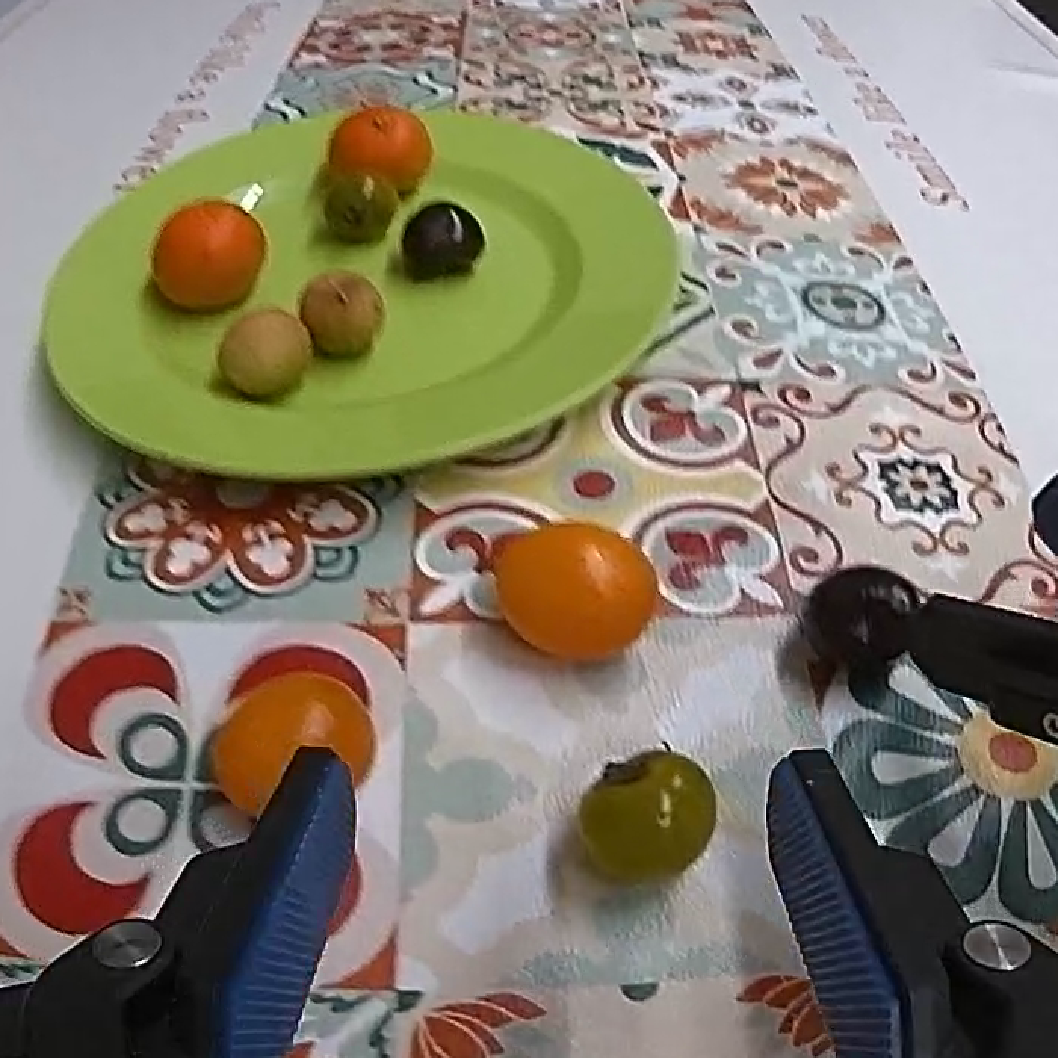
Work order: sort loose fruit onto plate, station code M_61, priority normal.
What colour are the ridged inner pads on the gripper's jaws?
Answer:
The ridged pads are blue.
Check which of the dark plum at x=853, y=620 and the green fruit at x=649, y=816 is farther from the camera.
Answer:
Farther: the dark plum
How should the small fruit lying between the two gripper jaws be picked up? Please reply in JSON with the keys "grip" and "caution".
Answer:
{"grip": "close both jaws slowly around its sides", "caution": "use light force so it is not bruised or squashed"}
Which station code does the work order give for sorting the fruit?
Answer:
Station code M_61
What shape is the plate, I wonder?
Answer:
The plate is round, with a wide flat rim.
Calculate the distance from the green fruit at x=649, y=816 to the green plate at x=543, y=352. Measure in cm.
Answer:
I get 15.1cm.
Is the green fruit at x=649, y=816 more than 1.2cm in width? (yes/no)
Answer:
yes
